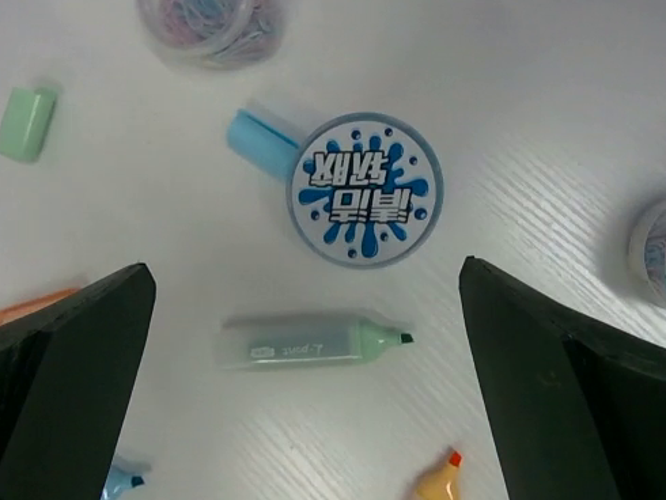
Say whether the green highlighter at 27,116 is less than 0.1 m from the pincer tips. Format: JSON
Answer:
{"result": false}
